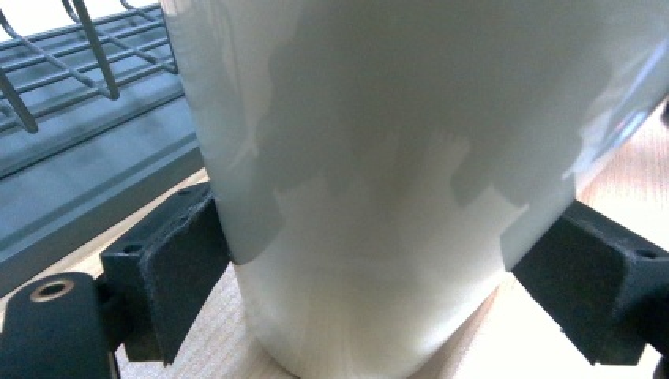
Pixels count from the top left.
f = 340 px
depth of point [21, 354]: 0.048 m
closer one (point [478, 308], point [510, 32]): point [510, 32]
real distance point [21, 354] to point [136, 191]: 0.105 m
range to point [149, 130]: 0.157 m
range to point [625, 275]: 0.061 m
